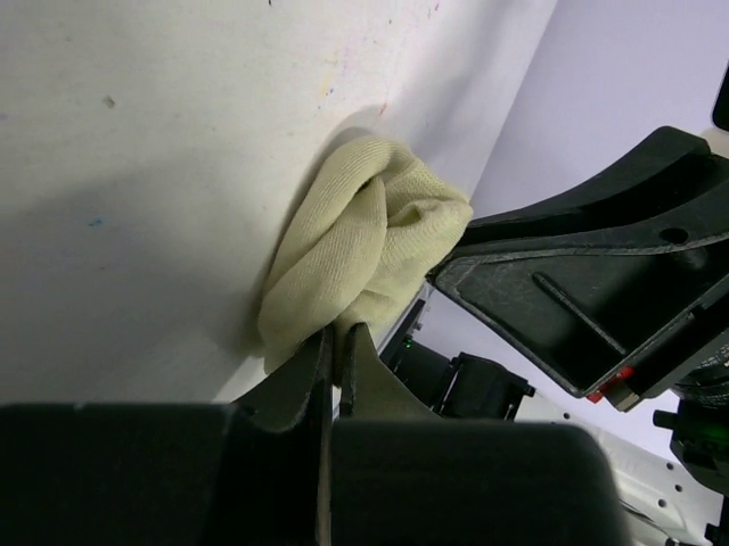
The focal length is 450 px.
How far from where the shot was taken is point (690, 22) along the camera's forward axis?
51.3cm

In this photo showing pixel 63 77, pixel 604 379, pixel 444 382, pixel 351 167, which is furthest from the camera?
pixel 444 382

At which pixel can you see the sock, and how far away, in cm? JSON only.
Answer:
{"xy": [365, 238], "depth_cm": 12.3}

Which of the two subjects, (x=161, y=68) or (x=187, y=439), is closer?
(x=187, y=439)

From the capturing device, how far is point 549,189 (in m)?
0.65

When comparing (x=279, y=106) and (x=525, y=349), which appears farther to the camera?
(x=525, y=349)

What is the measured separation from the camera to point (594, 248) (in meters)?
0.14

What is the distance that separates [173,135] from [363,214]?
63mm

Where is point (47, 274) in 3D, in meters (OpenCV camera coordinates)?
(-0.043, 0.000, 0.061)

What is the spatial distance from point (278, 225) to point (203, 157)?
42 millimetres

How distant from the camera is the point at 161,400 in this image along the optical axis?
104 millimetres

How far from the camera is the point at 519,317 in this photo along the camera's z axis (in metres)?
0.16

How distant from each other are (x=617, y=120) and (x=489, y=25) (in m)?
0.43

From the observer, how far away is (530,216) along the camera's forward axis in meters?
0.16

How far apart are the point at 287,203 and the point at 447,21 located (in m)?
0.11

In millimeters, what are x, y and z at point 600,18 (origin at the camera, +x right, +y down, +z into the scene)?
(294, -318, 543)

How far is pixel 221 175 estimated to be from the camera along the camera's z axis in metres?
0.09

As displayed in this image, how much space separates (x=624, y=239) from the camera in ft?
0.48
